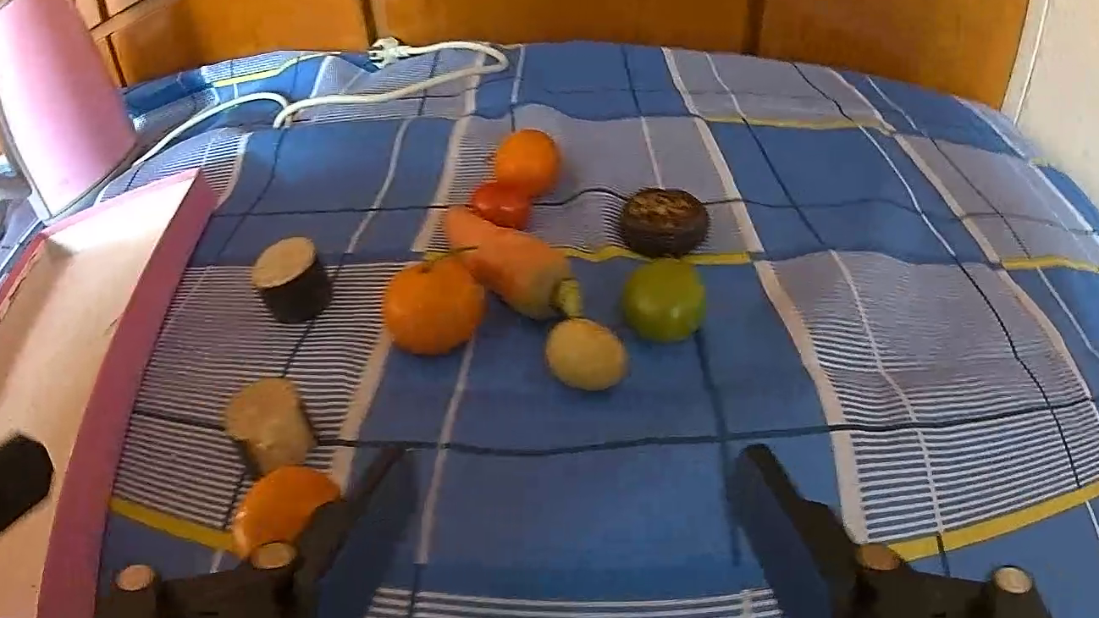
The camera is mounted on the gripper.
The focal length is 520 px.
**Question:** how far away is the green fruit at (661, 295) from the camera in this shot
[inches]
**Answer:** 8

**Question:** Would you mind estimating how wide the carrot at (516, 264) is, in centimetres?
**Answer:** 3

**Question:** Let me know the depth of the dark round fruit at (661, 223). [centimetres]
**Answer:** 23

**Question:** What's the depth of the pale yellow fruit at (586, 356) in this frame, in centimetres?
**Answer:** 18

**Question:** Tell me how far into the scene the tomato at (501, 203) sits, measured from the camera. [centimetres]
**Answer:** 25

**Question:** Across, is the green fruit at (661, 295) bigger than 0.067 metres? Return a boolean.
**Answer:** False

